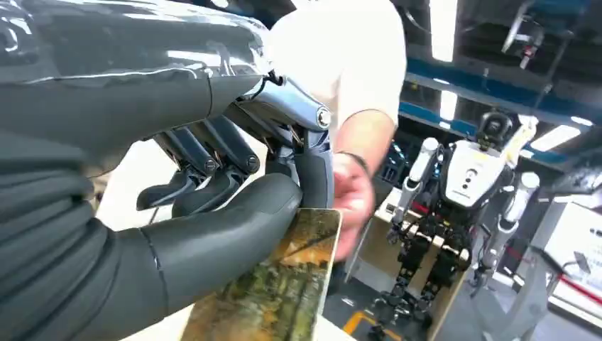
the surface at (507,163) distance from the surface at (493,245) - 47cm
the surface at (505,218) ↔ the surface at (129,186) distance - 185cm
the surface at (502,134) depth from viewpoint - 179cm
